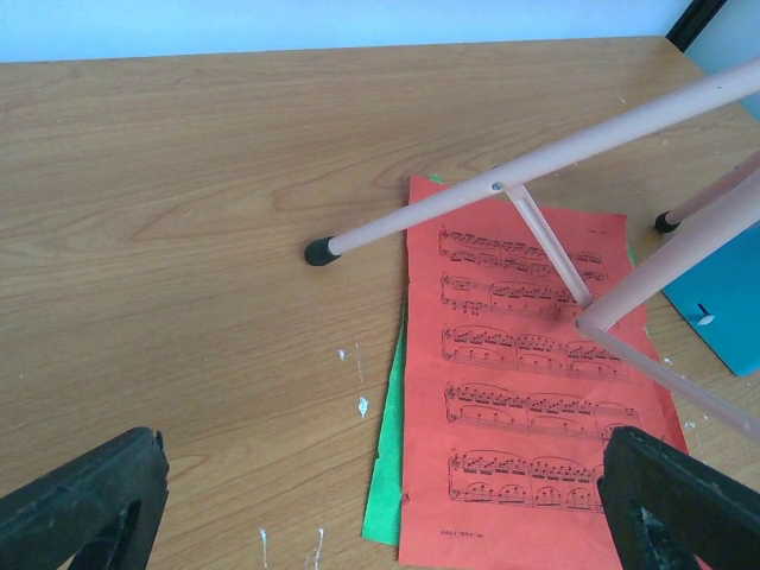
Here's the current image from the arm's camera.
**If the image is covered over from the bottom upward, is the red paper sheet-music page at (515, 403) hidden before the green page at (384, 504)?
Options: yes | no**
no

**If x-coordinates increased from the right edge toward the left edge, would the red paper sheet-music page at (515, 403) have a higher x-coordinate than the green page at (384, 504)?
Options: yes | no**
no

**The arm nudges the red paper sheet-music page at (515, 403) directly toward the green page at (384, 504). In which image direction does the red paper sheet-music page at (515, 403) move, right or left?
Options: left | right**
left

